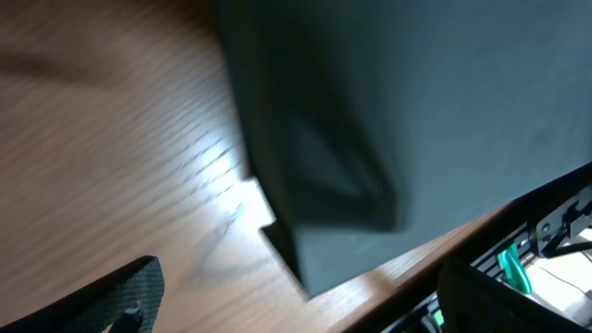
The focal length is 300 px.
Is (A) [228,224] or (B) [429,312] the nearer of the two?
(A) [228,224]

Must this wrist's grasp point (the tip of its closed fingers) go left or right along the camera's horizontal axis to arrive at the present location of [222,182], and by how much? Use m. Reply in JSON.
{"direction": "left", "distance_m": 0.046}

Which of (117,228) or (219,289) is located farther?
(219,289)

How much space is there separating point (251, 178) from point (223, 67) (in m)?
0.070

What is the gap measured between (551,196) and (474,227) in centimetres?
7.7

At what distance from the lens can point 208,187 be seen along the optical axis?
7.31 inches

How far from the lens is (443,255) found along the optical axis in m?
0.302

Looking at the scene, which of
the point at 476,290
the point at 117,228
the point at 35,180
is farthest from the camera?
the point at 117,228

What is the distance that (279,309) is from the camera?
254 millimetres

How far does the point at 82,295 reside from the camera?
2.66 inches

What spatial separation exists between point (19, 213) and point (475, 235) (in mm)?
356

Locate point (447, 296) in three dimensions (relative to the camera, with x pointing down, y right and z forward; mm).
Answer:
(39, 44, 89)

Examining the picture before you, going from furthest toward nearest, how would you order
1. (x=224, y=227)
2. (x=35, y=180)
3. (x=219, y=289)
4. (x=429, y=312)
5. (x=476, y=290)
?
(x=429, y=312) → (x=219, y=289) → (x=224, y=227) → (x=35, y=180) → (x=476, y=290)

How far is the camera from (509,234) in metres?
0.282

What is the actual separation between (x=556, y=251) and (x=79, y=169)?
1.378 feet

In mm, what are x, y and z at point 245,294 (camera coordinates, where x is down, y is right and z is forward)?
(100, -41, 234)

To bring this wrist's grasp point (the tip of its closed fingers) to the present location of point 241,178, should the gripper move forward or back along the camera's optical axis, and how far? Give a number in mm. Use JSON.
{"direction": "forward", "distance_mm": 96}

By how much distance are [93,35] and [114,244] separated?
11.7cm

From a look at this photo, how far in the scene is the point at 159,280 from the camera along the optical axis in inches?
3.79

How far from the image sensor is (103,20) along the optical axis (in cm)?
13.4

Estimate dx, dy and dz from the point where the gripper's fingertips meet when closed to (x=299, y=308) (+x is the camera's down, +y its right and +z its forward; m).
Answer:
(0.090, 0.002, 0.167)

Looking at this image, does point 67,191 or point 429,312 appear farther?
point 429,312

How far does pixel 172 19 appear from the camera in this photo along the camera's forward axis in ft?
0.469

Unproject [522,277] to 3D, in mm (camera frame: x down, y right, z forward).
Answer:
(108, 220, 292)

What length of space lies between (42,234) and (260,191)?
12.3cm

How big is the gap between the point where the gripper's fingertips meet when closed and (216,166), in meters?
0.105

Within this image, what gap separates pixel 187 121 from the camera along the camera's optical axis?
0.165 metres
